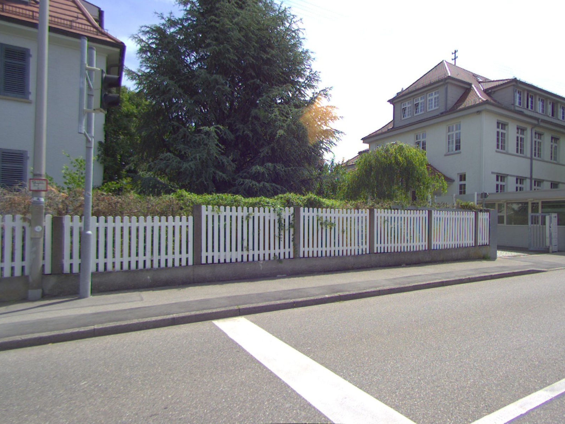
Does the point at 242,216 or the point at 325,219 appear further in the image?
the point at 325,219

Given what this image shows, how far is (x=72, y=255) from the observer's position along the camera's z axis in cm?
655

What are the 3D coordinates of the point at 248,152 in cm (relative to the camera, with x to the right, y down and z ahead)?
(-153, -264, 1614)

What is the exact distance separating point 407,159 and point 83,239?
10343mm

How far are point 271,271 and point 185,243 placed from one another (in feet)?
6.76

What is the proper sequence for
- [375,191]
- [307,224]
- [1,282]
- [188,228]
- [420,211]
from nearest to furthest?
[1,282] → [188,228] → [307,224] → [420,211] → [375,191]

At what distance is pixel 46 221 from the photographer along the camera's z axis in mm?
6356

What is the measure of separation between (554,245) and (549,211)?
2281 millimetres

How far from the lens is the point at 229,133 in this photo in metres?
13.1

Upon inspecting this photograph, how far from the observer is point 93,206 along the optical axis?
7045 millimetres

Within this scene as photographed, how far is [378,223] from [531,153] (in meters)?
22.0

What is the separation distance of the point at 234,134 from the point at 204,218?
7.46 meters

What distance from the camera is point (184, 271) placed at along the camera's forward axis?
7.36 meters

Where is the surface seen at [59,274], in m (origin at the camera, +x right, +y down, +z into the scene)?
(-3.95, 1.07, 6.42)

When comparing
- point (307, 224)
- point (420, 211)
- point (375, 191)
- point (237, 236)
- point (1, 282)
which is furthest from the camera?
point (375, 191)

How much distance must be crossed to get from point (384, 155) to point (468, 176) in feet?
41.7

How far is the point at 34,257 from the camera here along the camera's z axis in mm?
6150

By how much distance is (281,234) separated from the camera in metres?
8.62

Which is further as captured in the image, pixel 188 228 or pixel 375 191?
pixel 375 191

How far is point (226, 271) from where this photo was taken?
7777 mm

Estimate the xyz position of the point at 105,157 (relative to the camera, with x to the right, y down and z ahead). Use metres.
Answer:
(-5.75, -1.69, 11.73)

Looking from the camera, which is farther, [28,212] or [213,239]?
[213,239]

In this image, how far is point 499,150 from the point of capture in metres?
22.6
